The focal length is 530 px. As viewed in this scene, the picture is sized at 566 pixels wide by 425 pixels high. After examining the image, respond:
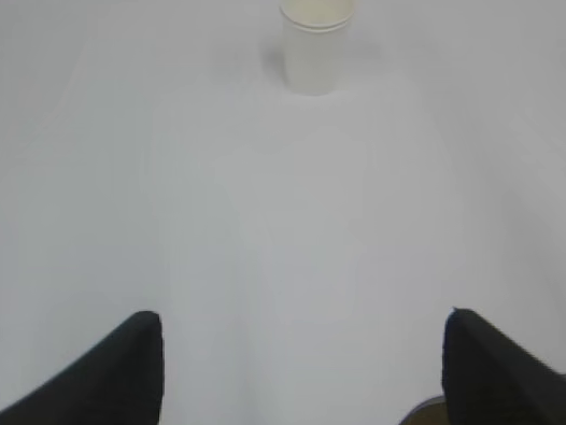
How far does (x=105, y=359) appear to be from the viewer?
0.314 ft

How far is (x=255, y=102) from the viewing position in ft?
1.736

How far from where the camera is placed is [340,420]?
34.6cm

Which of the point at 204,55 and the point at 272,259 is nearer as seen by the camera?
the point at 272,259

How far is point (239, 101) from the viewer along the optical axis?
530 millimetres

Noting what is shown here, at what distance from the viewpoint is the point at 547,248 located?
43.1 cm

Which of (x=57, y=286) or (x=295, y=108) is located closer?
(x=57, y=286)

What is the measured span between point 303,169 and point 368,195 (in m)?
0.063

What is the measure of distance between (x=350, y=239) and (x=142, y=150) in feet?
0.677

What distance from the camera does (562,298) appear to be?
403 millimetres

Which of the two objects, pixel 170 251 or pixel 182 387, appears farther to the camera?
pixel 170 251

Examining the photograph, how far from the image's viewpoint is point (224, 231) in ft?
1.423

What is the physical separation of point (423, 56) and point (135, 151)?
0.326 meters

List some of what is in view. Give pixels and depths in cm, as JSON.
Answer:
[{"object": "cup", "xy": [316, 37], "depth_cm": 47.3}, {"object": "table", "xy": [273, 239], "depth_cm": 43.1}]

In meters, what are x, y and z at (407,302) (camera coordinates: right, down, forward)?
(0.094, 0.068, 0.398)

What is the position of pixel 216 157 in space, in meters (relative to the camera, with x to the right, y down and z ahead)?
(-0.060, -0.050, 0.483)

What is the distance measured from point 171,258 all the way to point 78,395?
337 mm

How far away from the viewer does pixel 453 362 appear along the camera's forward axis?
111 mm
